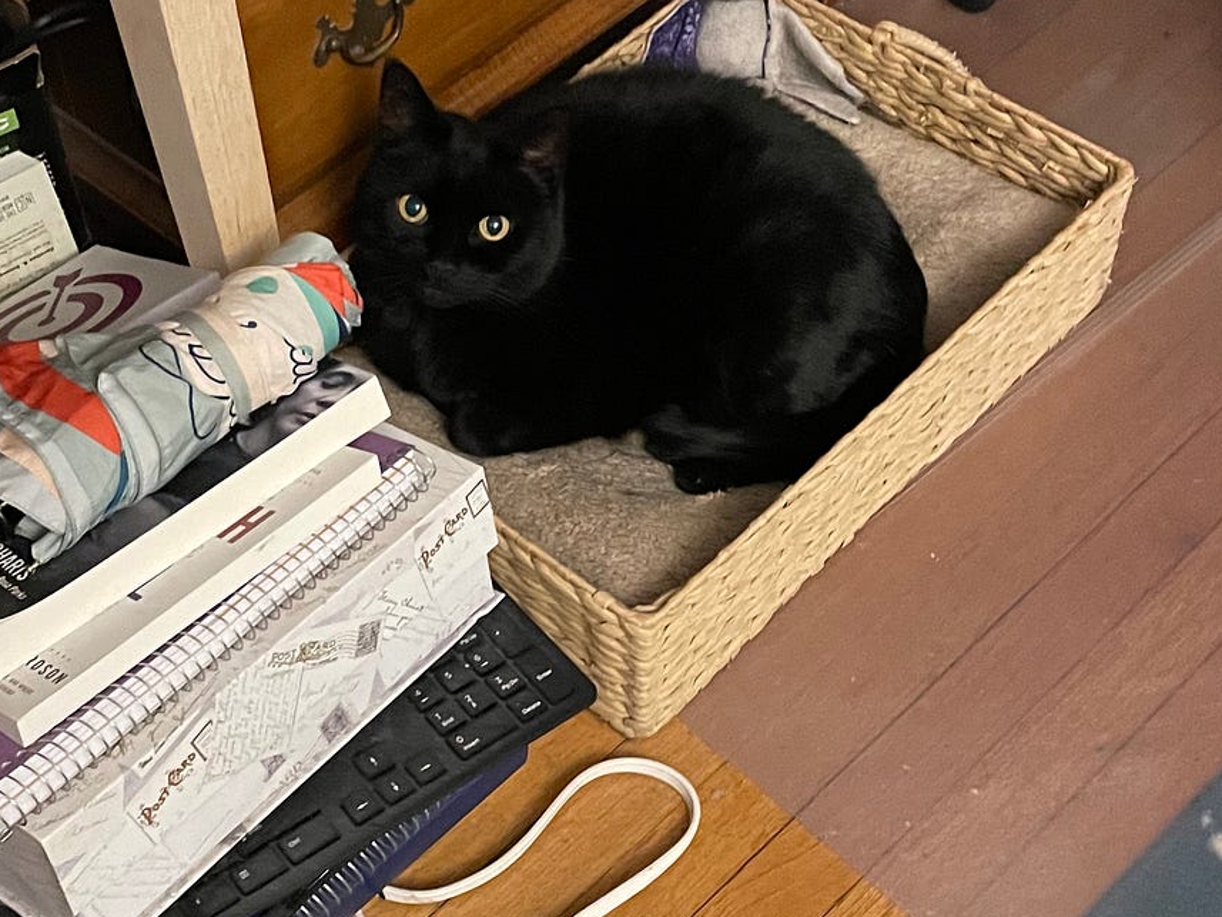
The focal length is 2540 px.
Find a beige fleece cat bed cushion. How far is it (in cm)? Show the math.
Pixel: (766, 544)
Edge pixels: (572, 653), (1054, 127)
Span in pixels = √((1054 - 572)² + (653 - 127)²) = 713 px
Actual span ≈ 38.6 cm
Distance = focal length × actual span / span in pixels = 2540 × 38.6 / 713 = 137.5 cm
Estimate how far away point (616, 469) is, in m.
1.393
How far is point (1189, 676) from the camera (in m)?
1.349
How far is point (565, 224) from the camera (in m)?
1.332
